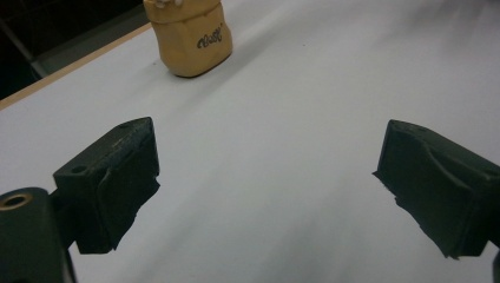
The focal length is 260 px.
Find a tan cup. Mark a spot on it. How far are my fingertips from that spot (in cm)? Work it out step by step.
Where the fingertips would meet: at (271, 158), depth ≈ 11.4 cm
Tan cup: at (191, 31), depth ≈ 25.1 cm
Ahead = object depth - fingertip depth = 25.1 - 11.4 = 13.7 cm
Right of the fingertips ≈ -6.7 cm
Down from the fingertips ≈ -11.6 cm
Straight-line distance = √(ahead² + right² + down²) = √(13.7² + (-6.7)² + (-11.6)²) = 19.2 cm
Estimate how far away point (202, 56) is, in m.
0.269
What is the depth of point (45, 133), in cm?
26.1
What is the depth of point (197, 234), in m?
0.150
